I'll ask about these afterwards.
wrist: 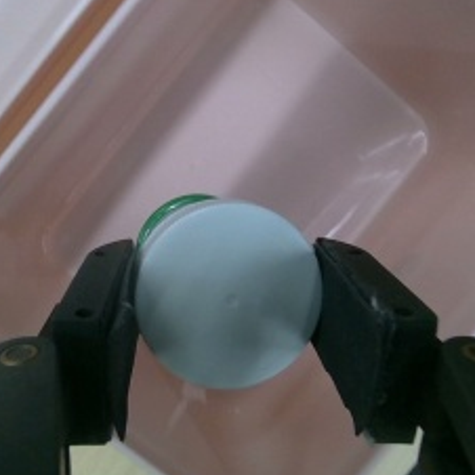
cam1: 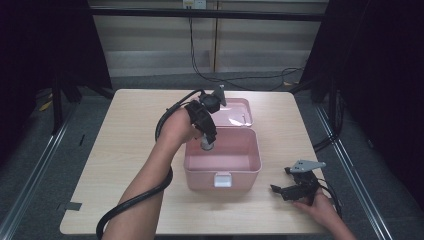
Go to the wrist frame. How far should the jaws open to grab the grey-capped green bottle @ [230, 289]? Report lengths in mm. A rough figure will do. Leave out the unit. 39
